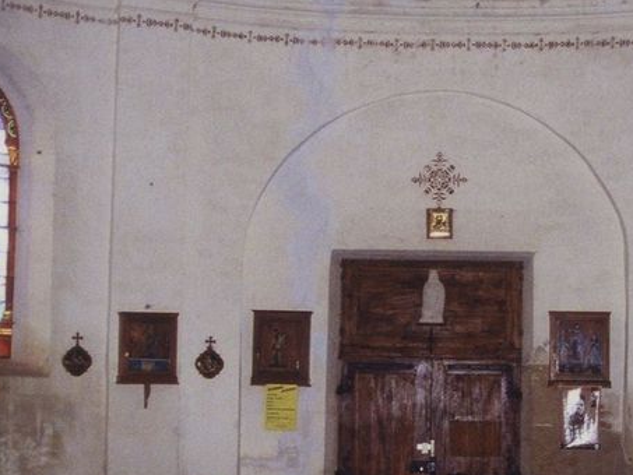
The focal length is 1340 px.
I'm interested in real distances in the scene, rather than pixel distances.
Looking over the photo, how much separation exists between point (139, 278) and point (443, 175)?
3.27 metres

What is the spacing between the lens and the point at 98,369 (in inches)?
521

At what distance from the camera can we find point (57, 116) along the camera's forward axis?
13481 mm

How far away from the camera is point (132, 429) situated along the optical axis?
13.2 metres

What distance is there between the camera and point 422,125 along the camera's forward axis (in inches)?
550

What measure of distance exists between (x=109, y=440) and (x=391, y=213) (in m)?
3.65

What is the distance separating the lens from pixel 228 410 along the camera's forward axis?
1334 centimetres

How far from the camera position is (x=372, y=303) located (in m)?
13.9

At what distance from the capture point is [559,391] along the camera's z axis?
13.4 metres

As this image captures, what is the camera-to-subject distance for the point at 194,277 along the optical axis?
13.5m

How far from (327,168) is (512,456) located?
11.5 ft

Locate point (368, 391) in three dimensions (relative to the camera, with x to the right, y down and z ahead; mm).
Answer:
(531, 1585, 13699)

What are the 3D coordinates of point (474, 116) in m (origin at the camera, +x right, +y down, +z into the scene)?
(1.65, -1.26, 13.95)

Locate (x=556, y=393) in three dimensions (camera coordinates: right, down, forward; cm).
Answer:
(243, 157, 1338)

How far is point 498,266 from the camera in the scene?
1383 cm

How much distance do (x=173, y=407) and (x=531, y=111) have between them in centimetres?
472

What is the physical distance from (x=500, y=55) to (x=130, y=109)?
3.82 m

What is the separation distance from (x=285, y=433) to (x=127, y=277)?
87.3 inches
